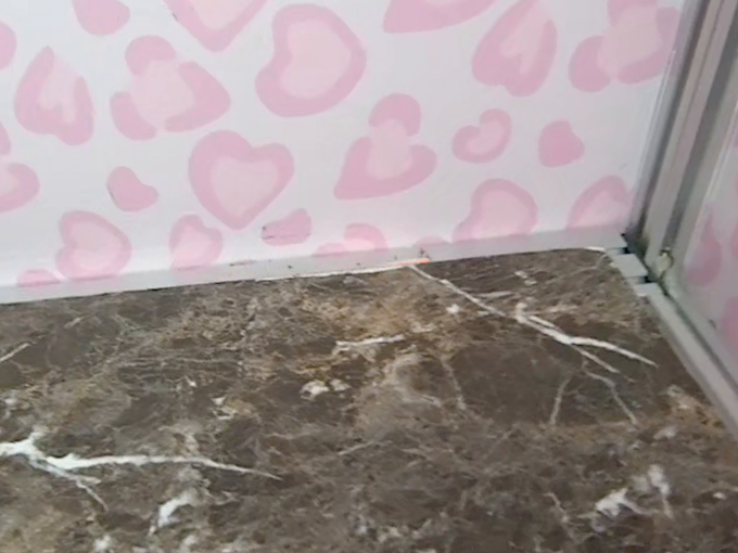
depth at the spot at <572, 467> (centimetres) = 41.2
the spot at <316, 489> depth estimate (centimetres) = 39.0
depth of the spot at <293, 439> (centimetres) = 41.2
larger camera distance the spot at <331, 76> or the spot at <683, 194> = spot at <683, 194>
